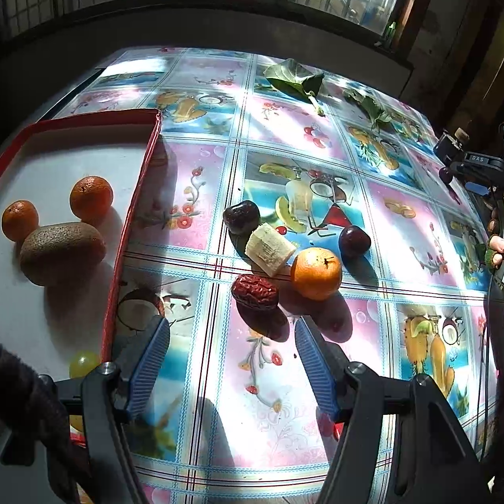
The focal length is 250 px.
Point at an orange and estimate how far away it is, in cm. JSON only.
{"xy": [315, 272], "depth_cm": 14.8}
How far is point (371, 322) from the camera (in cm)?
16.5
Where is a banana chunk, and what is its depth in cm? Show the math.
Pixel: (269, 249)
Edges: (251, 234), (285, 263)
Span in pixels = √((285 − 251)² + (263 − 234)²) = 45 px
True span ≈ 2.9 cm
Depth = focal length × true span ÷ span in pixels = 250 × 2.9 ÷ 45 = 16.1 cm
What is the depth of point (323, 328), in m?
0.159
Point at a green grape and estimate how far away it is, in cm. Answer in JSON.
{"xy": [85, 361], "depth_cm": 11.1}
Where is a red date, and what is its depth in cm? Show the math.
Pixel: (251, 291)
Edges: (233, 283), (277, 302)
Span in pixels = √((277 − 233)² + (302 − 283)²) = 48 px
True span ≈ 3.0 cm
Depth = focal length × true span ÷ span in pixels = 250 × 3.0 ÷ 48 = 15.6 cm
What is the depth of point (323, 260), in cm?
15.0
